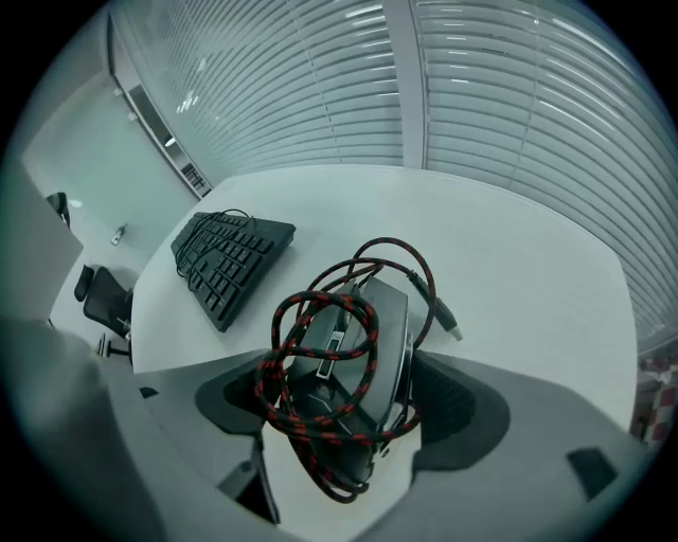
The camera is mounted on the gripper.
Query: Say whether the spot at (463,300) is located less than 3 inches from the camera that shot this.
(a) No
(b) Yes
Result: (a)
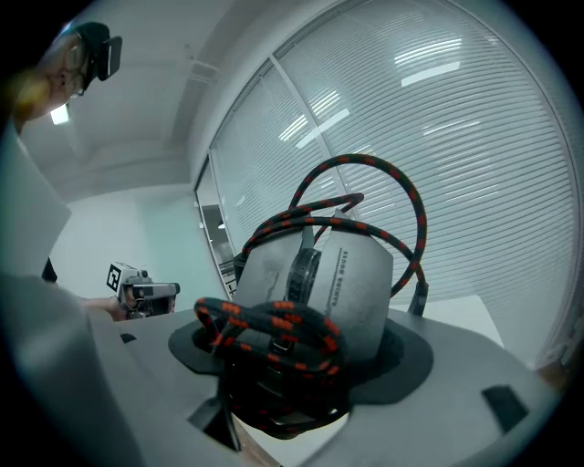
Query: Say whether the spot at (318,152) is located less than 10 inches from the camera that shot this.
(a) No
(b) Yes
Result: (a)
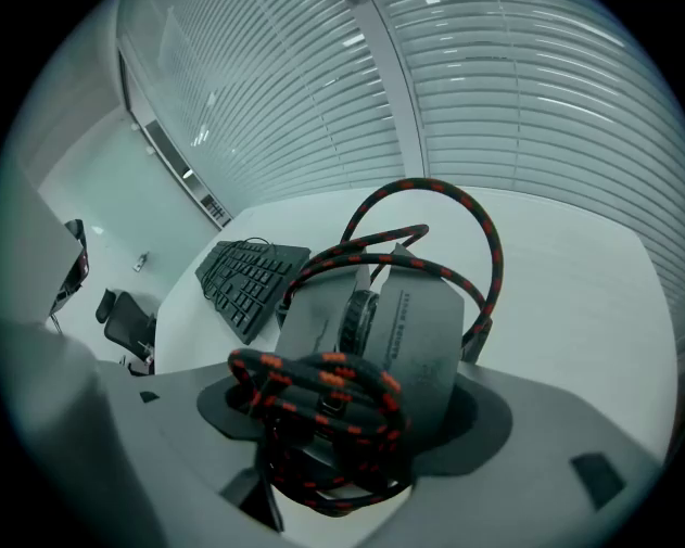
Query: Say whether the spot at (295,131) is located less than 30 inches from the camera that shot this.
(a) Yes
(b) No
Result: (a)
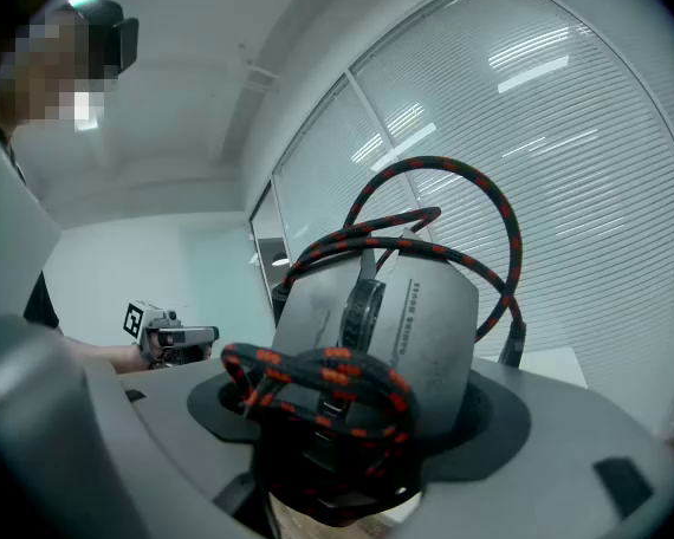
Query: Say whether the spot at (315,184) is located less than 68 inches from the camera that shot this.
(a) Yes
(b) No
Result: (a)
